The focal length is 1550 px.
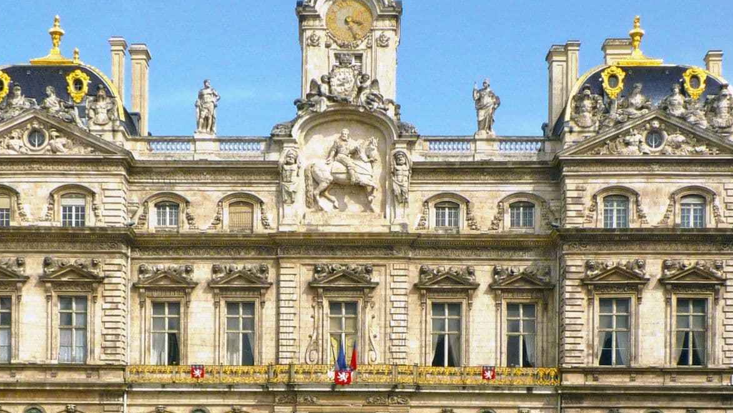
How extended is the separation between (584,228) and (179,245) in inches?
726

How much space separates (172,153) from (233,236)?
519 cm

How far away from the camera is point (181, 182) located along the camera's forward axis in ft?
236

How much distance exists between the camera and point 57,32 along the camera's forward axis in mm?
74697

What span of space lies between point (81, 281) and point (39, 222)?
11.2 ft

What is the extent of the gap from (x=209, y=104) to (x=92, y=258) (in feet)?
30.4

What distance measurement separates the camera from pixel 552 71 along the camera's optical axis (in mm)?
76292

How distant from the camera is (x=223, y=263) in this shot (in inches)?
2806

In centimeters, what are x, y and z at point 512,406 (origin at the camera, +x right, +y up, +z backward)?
(660, -901, -6997)

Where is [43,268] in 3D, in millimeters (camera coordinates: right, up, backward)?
(-14677, -2834, -70076)

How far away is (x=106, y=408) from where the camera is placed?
69.4 meters

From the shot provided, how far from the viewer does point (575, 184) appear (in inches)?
2771

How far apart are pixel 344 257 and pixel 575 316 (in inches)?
424

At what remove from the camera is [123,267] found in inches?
2772

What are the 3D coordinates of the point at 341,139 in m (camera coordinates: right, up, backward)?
(-1.14, 3.09, -71.68)

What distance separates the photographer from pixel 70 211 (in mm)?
70771

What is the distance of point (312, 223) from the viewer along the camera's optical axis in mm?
71396

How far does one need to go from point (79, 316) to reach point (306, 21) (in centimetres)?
1738
